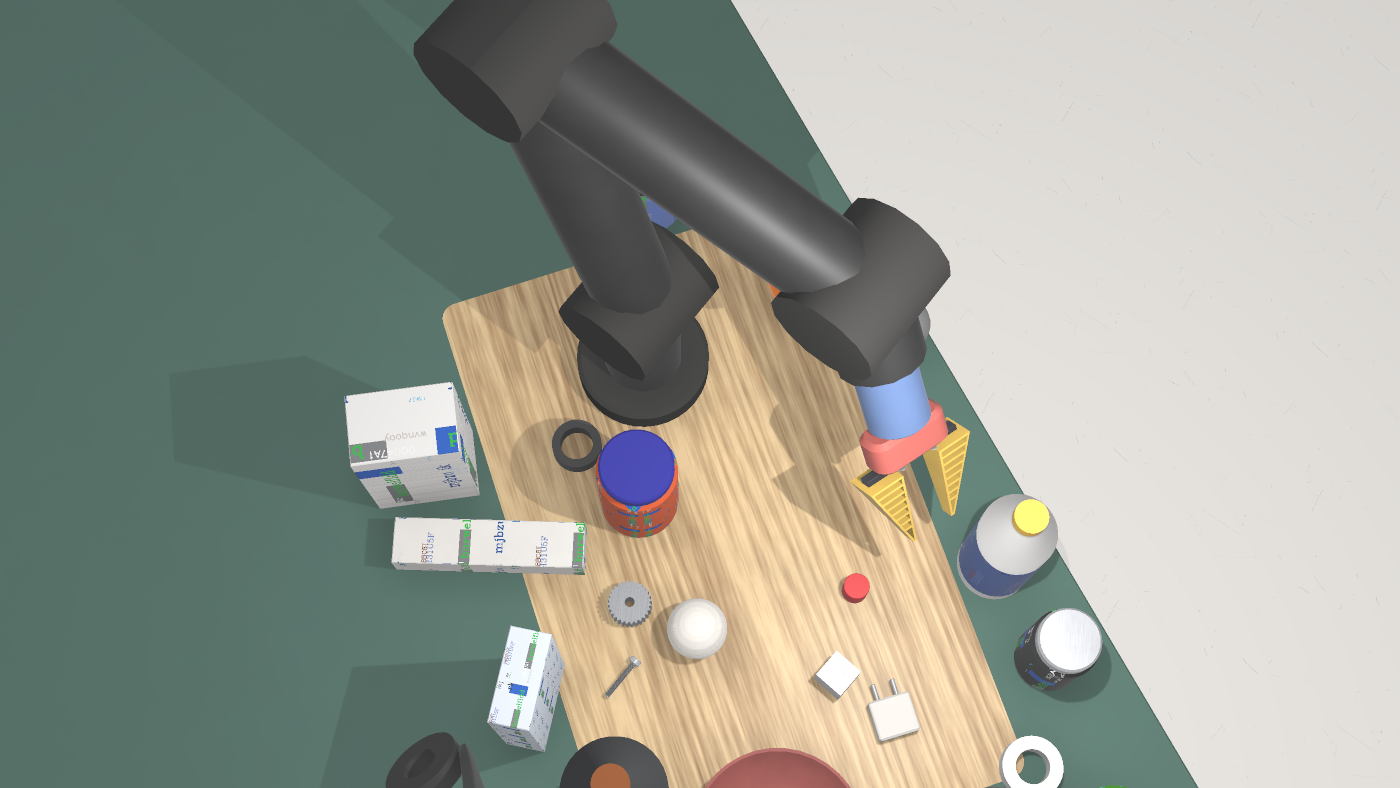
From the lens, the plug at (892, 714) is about 1.66 m away.
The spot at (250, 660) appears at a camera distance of 1.69 m.
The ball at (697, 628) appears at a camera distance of 1.64 m.
